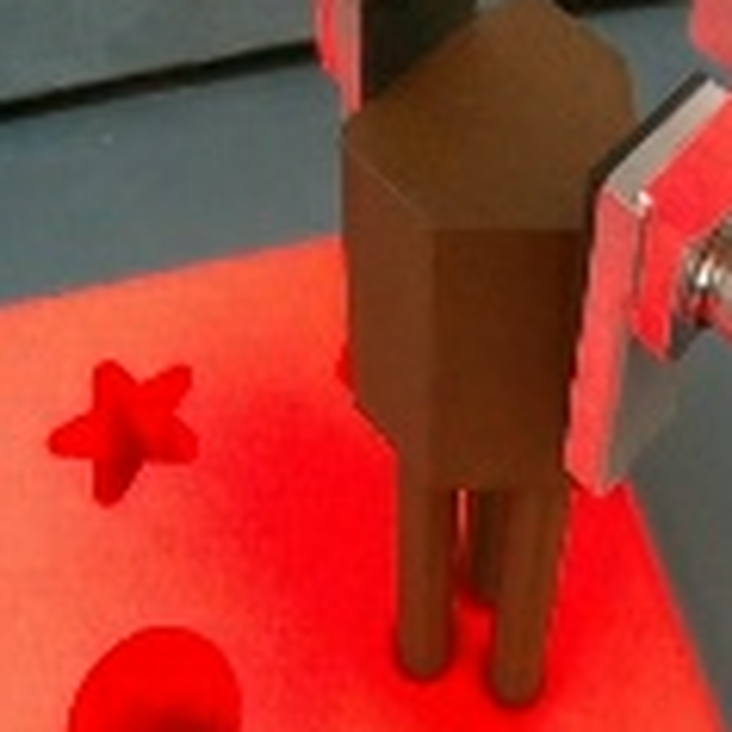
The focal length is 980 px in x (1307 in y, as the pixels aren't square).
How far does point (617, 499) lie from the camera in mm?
223

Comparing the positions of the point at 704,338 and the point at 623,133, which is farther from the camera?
the point at 704,338

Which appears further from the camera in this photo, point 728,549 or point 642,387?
point 728,549

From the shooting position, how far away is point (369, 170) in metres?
0.13

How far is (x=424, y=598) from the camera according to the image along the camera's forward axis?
0.18m

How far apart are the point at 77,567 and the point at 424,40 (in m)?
0.13

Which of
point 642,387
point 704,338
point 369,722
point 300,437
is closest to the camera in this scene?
point 642,387

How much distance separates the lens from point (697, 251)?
10.4cm

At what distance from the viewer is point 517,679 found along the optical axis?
0.608ft

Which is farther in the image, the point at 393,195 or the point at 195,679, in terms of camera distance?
the point at 195,679

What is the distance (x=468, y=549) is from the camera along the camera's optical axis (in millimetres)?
205

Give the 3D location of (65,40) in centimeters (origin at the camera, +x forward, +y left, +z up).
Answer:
(41.1, 11.9, 9.6)

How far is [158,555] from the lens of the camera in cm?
22.2

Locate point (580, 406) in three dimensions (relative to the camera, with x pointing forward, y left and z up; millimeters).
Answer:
(124, -28, -4)

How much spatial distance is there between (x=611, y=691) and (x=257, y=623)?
0.251 ft

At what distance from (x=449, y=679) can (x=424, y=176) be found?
0.10 m

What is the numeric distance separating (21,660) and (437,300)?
0.13 m

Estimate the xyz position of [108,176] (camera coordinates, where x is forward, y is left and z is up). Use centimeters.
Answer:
(39.0, 9.8, 5.3)

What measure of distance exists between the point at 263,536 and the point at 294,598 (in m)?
0.02

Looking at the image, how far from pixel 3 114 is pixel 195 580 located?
252mm

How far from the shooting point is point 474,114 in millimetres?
135

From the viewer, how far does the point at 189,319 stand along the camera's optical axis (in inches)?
10.48

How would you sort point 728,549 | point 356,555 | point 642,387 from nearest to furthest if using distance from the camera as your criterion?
point 642,387 < point 356,555 < point 728,549
